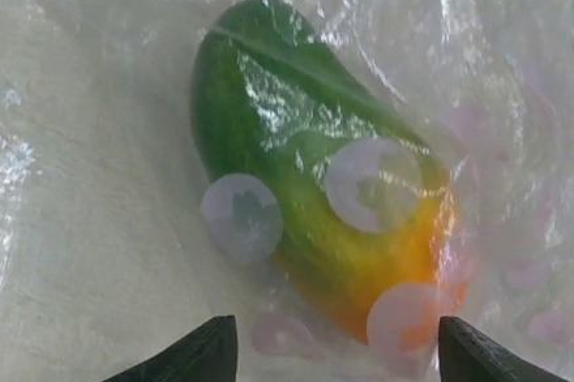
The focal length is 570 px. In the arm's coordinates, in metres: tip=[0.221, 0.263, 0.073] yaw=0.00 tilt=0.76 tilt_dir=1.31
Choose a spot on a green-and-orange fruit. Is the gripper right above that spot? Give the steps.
Green-and-orange fruit: pixel (324, 198)
Going straight down, the gripper lands at: (322, 310)
Offset right in the image: about -0.002 m
Offset up in the image: about 0.033 m
Image right, in the arm's axes = (cos(yaw), sin(yaw)) = (cos(0.00), sin(0.00)) = (1.000, 0.000)
Image up, in the arm's axes = (-sin(yaw), cos(yaw)) = (0.000, 1.000)
Move = offset right * image right + offset up * image up = -0.002 * (1.000, 0.000) + 0.033 * (0.000, 1.000) = (-0.002, 0.033) m
Target = tip + move = (0.221, 0.263) + (-0.002, 0.033) = (0.219, 0.296) m
Distance to move = sqrt((-0.002)^2 + 0.033^2) = 0.033 m
Lined up (within 0.02 m)? 0.033 >= 0.02, so no
